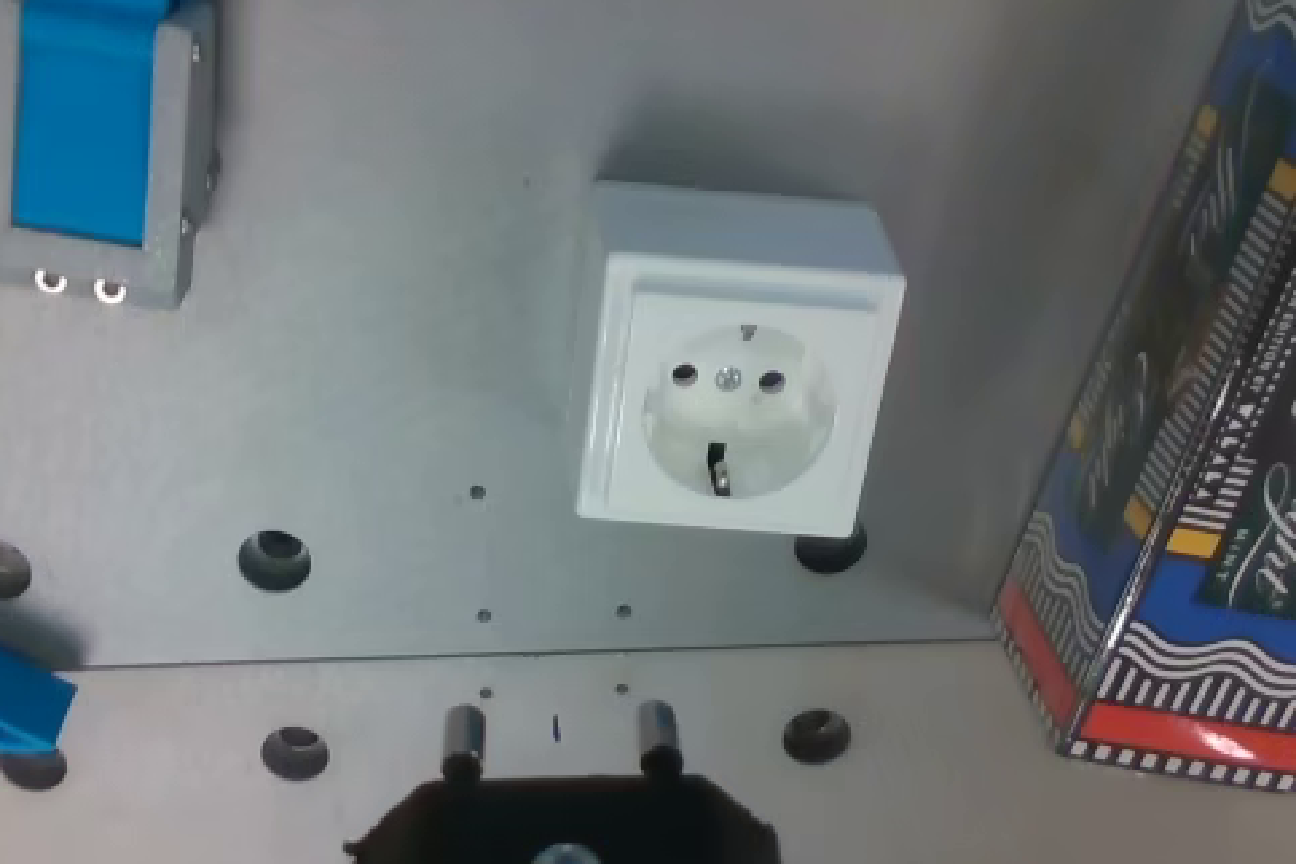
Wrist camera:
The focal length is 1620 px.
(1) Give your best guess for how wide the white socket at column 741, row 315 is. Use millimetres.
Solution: 62 mm
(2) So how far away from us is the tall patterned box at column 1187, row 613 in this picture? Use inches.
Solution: 13.7 in
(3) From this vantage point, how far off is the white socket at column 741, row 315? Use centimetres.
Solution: 32.5 cm
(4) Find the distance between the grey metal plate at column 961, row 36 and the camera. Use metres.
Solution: 0.349 m
